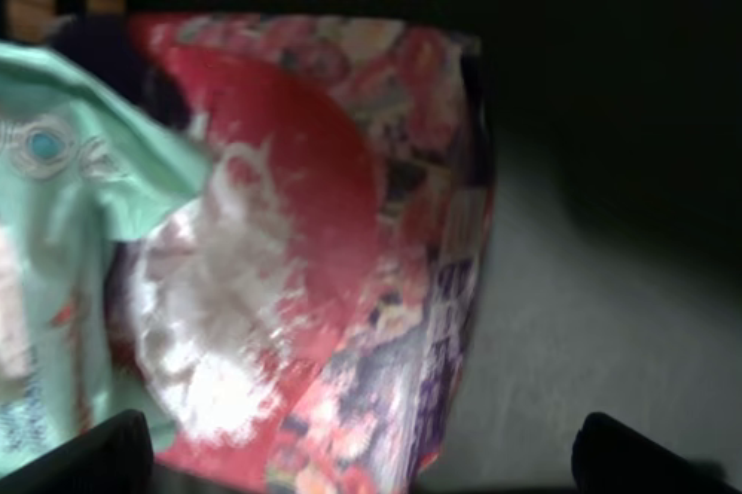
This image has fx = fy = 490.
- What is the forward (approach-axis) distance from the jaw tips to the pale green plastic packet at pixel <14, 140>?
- roughly 1.2 in
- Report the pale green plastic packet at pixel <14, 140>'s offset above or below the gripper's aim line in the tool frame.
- up: 2.1 in
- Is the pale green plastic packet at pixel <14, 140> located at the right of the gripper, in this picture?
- no
